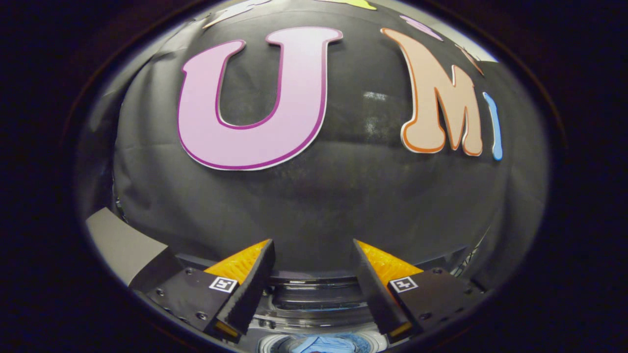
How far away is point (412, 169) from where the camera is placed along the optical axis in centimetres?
23.6

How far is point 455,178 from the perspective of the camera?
0.253 m

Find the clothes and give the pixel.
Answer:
[326,344]

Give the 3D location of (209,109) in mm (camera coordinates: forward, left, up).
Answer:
(187, 173, 135)

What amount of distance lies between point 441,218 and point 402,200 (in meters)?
0.154

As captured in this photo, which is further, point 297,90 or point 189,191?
point 189,191

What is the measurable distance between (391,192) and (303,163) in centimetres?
15.4

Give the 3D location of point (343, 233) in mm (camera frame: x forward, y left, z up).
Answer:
(268, -46, -103)

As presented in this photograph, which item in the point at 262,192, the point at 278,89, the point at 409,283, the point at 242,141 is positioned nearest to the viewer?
the point at 409,283

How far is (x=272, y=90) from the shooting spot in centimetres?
18.6

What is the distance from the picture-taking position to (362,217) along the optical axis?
0.260 m

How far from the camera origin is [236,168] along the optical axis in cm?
22.1

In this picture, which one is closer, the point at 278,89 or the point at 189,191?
the point at 278,89

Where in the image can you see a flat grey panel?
(119, 245)

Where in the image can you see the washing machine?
(319, 298)

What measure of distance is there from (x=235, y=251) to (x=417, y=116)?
421mm

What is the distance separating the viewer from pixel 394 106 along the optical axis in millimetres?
194

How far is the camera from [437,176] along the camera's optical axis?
245 millimetres

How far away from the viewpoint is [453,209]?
0.924ft

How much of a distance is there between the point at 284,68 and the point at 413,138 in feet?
0.713
